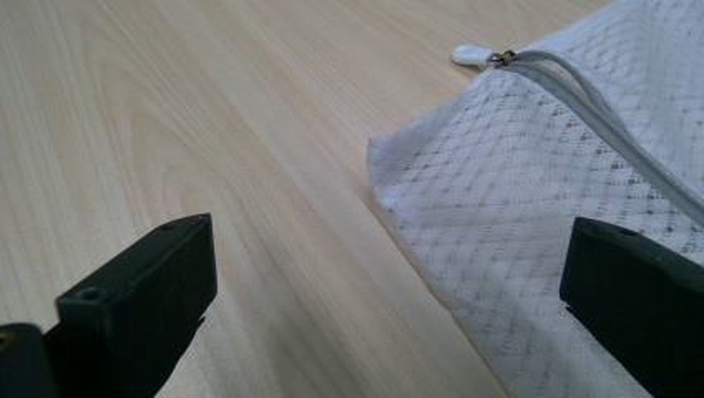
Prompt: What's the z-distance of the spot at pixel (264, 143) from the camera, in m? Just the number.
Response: 0.150

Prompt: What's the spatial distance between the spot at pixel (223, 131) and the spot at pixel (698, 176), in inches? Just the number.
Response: 7.2

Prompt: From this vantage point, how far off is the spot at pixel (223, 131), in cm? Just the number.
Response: 15.4

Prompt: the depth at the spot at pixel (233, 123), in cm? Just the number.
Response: 15.6

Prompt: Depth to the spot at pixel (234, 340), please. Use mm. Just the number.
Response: 112

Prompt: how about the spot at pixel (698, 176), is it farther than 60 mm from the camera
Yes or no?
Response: Yes

